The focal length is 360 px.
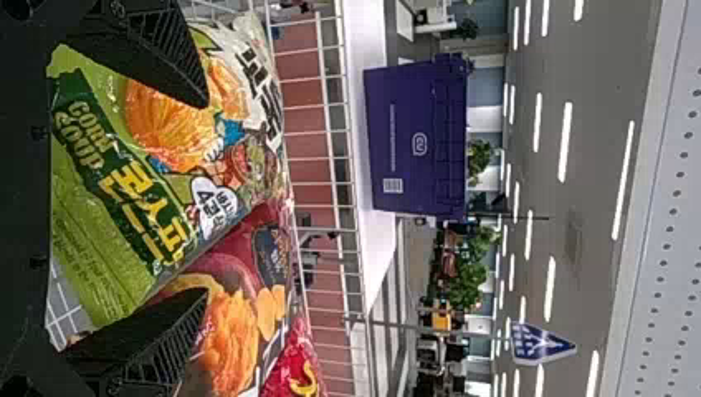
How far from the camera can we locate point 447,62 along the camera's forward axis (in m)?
1.070

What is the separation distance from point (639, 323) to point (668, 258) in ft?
0.228

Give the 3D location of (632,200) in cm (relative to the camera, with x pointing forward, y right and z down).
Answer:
(30.5, 24.2, 0.3)

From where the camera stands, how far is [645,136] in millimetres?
288

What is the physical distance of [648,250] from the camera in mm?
313

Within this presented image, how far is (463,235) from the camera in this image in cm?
1027.4

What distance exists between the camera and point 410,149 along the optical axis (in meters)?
1.206

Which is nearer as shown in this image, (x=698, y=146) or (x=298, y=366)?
(x=698, y=146)

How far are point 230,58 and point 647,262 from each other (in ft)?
1.278

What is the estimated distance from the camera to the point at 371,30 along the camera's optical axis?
4.127 ft

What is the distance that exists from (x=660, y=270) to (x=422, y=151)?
35.61 inches

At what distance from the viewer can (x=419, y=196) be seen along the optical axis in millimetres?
1248

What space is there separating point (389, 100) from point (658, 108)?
0.936m

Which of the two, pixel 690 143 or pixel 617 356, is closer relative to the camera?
pixel 690 143

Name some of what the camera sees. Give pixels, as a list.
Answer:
- dark red bag (227,331)
- green snack bag (111,191)

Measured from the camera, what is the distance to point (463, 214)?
1216mm

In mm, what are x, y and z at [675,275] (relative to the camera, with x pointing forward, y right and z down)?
(314, 287, 69)

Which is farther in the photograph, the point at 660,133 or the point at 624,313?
the point at 624,313
